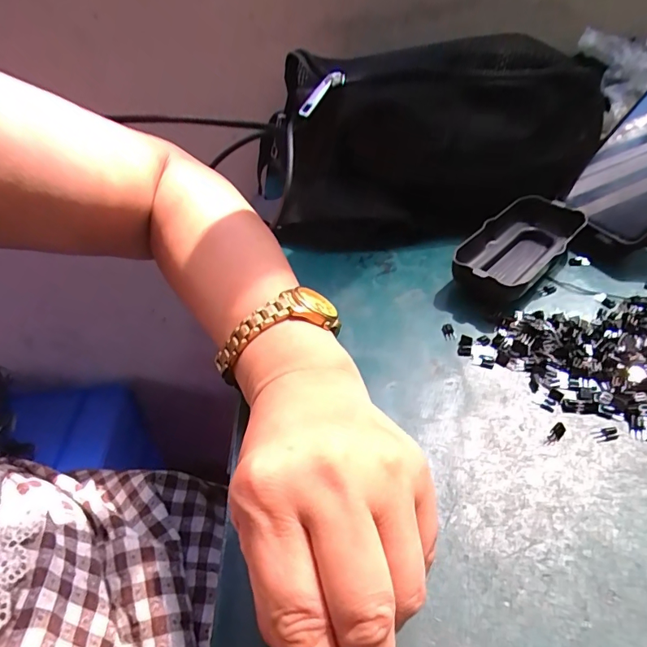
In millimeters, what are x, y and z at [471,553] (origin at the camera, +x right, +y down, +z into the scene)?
(63, 99, 195)

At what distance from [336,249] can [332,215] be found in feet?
0.085

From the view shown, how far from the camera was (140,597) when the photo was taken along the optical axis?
0.907 ft

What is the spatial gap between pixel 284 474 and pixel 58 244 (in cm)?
22.6

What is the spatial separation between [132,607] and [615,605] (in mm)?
258

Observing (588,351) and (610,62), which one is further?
(610,62)

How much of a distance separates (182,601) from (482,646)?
19.4 cm

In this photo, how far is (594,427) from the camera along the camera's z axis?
9.21 inches

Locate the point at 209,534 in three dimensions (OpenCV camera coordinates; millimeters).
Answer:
(-82, 152, 327)

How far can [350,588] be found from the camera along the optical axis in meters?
0.133

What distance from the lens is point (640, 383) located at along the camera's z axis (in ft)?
0.798

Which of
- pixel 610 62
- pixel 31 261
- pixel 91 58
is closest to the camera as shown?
pixel 610 62

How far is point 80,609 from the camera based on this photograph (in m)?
0.255

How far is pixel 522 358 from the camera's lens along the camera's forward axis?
0.869 feet

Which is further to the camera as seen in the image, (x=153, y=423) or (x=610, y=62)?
(x=153, y=423)

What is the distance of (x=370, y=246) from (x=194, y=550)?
25.7 centimetres

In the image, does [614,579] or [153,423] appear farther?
[153,423]

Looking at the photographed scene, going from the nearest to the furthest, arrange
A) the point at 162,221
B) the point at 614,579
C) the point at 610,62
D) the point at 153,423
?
the point at 614,579, the point at 162,221, the point at 610,62, the point at 153,423

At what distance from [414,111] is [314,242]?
0.118 m

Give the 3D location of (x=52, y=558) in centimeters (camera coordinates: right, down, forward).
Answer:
(-15.5, 13.4, 25.9)

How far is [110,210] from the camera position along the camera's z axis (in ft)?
0.919

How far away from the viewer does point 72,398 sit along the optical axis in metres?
0.732

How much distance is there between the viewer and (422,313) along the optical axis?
11.91 inches
